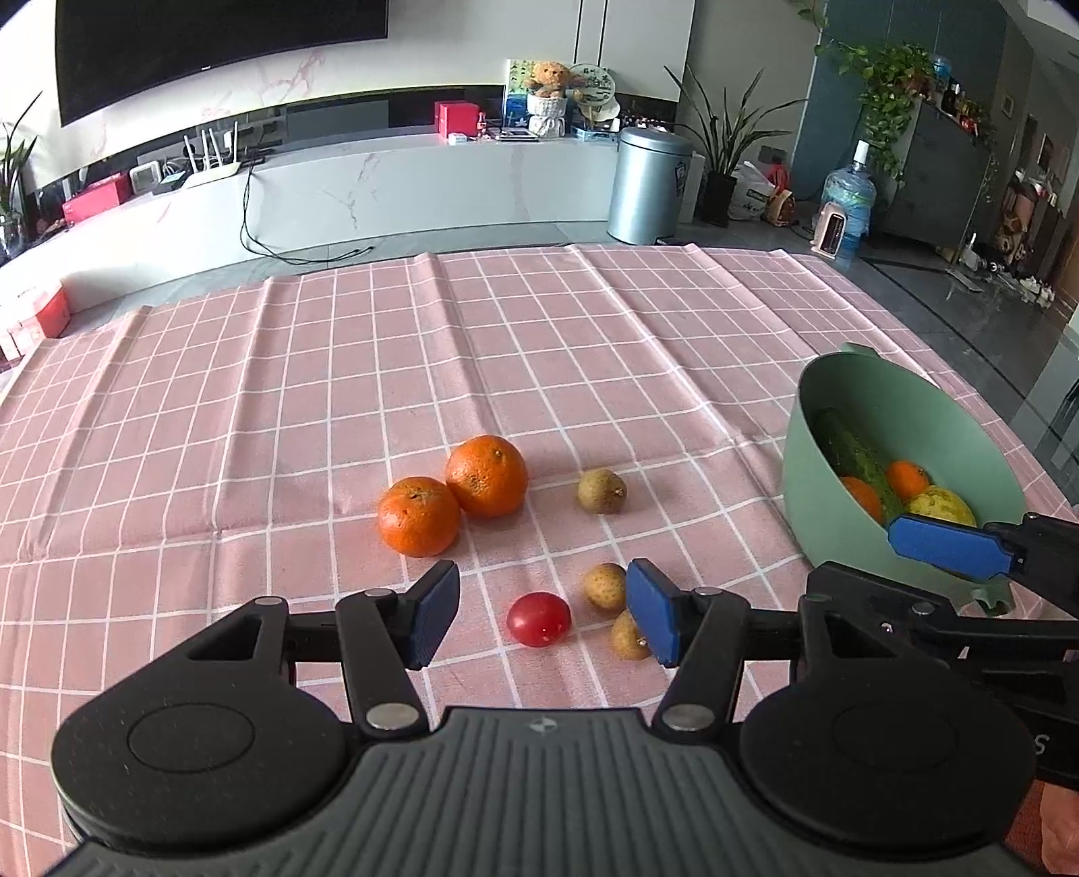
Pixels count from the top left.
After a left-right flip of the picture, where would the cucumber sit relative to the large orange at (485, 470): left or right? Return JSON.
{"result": "left"}

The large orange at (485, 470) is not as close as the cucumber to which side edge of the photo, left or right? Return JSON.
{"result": "right"}

